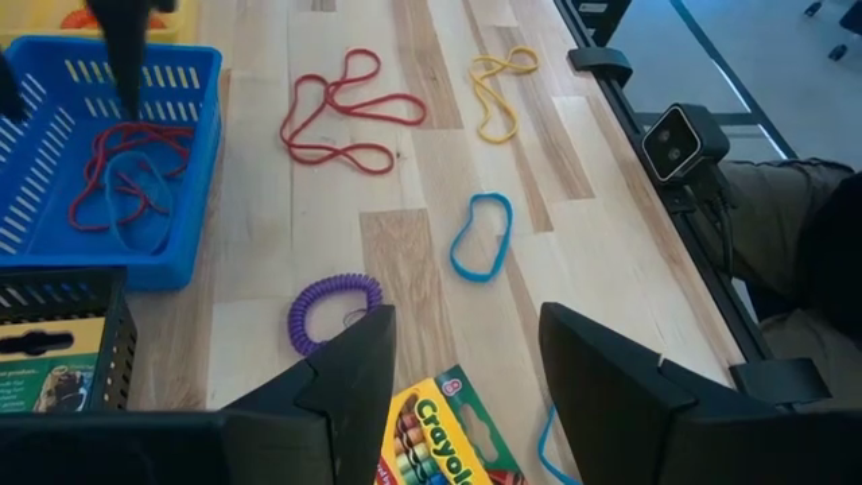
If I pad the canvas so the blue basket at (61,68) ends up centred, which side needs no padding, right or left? right
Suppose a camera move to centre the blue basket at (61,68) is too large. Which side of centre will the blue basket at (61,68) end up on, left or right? right
